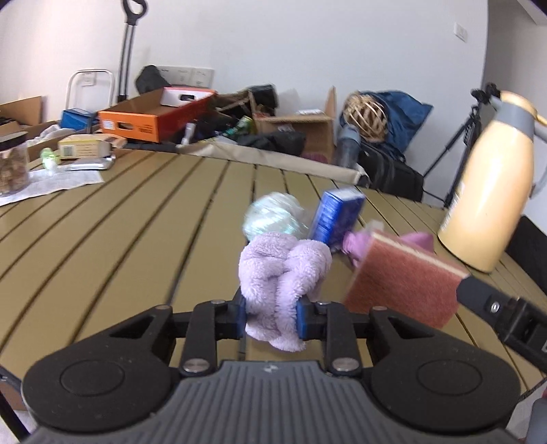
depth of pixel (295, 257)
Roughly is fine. The camera is 13 centimeters from pixel (295, 257).
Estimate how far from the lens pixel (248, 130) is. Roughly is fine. Roughly 72 centimeters.
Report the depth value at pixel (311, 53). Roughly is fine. I'd say 88 centimeters.
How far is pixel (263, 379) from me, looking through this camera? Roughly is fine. Depth: 5 centimeters.
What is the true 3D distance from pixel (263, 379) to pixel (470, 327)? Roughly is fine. Somewhere around 28 centimeters.
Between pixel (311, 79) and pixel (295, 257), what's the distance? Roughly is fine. Roughly 104 centimeters.
